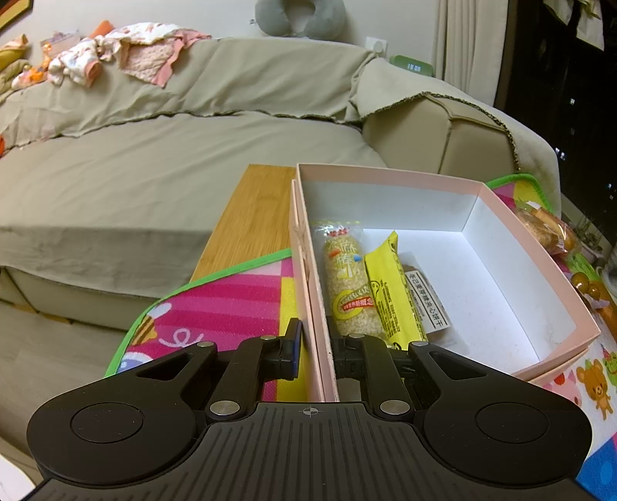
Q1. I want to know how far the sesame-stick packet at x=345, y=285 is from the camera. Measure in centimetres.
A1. 19.4

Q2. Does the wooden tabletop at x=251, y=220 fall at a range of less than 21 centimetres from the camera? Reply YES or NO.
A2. NO

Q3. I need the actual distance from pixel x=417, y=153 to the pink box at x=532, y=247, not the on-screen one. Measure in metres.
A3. 0.330

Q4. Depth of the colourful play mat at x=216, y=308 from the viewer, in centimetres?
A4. 19.0

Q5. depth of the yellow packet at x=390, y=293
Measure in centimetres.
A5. 18.1

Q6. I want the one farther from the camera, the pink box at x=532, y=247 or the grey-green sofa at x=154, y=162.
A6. grey-green sofa

